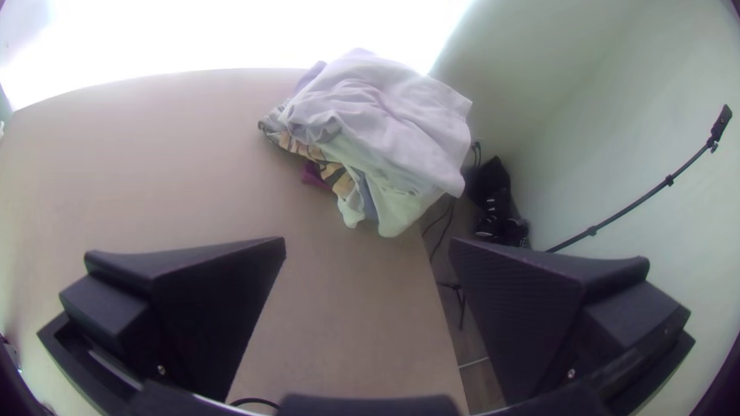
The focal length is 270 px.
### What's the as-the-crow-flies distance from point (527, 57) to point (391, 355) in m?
1.138

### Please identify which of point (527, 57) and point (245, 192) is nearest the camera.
point (245, 192)

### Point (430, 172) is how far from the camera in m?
0.304

